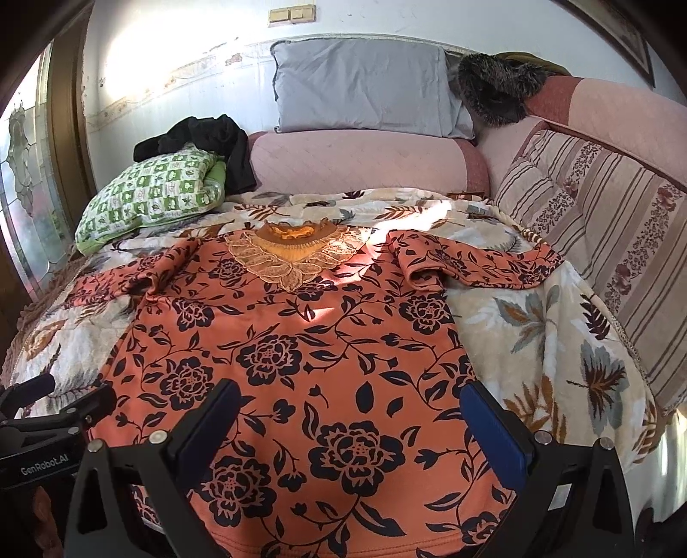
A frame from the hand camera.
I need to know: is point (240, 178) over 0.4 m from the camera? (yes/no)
yes
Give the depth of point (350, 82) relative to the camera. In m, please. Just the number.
0.598
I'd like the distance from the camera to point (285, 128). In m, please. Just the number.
0.679
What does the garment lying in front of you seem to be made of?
It seems to be made of soft fabric, with lace at the neckline.
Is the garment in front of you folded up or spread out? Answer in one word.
Spread
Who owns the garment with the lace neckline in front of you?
I can't tell from the photo who owns it.
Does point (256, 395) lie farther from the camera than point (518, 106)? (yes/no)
no
